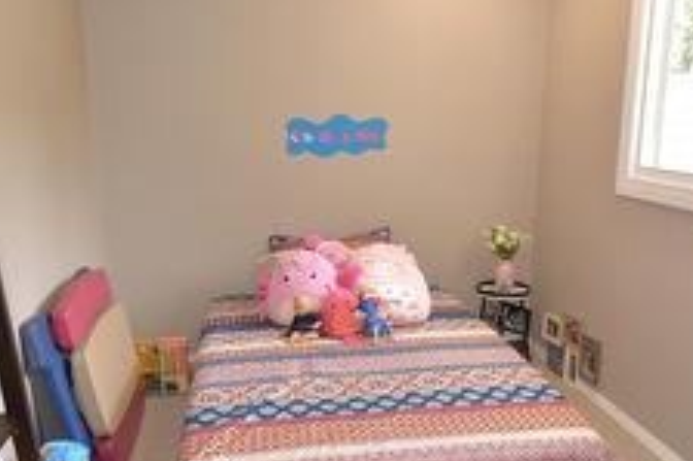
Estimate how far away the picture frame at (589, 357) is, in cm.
305.3
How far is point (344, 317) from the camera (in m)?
2.611
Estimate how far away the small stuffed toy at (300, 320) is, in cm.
266.5
